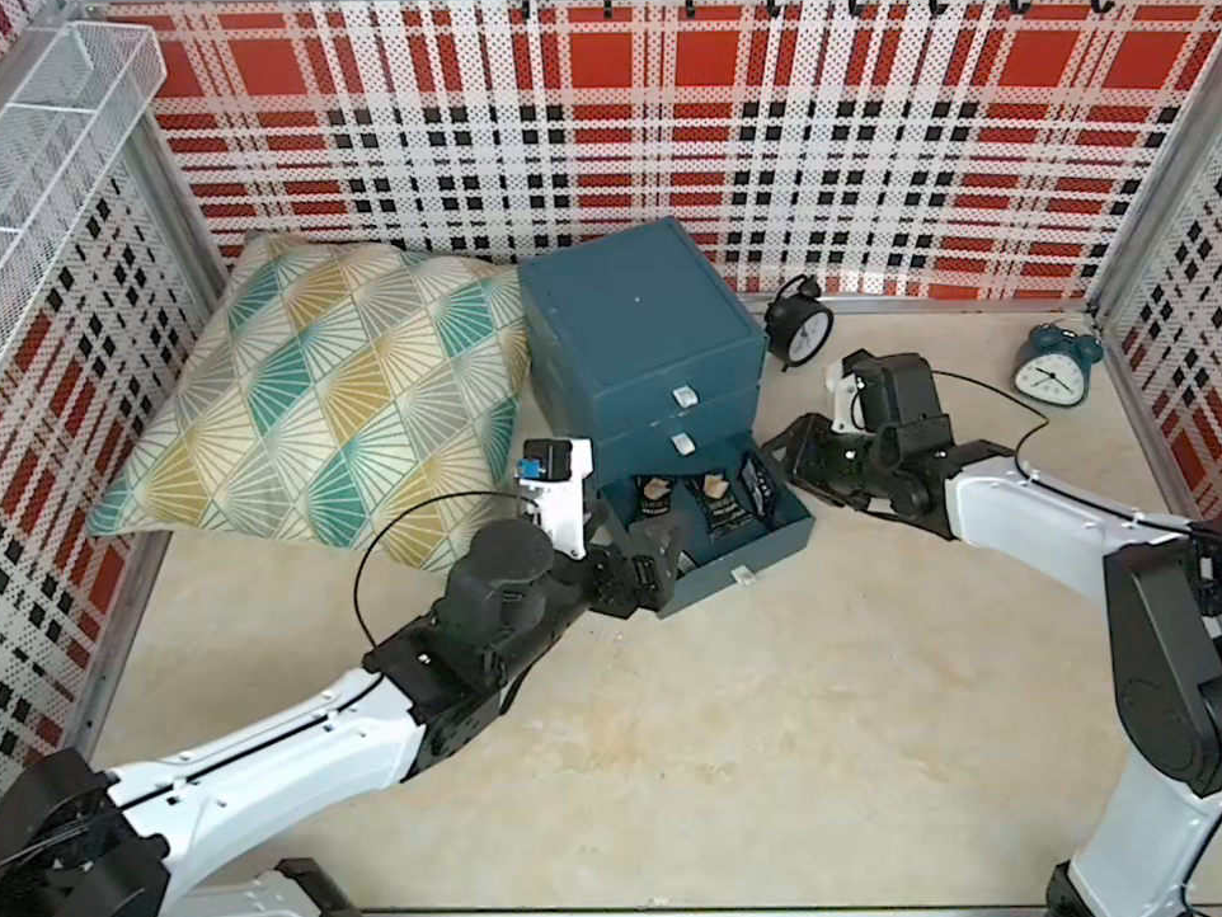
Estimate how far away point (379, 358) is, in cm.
96.4
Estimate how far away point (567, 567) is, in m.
0.707
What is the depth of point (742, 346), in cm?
90.4
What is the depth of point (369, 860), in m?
0.816
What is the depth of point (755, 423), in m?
1.014
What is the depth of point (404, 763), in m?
0.581
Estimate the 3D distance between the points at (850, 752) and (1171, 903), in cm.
29.5
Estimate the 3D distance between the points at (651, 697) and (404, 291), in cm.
50.6
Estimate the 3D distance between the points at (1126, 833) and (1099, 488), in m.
0.537
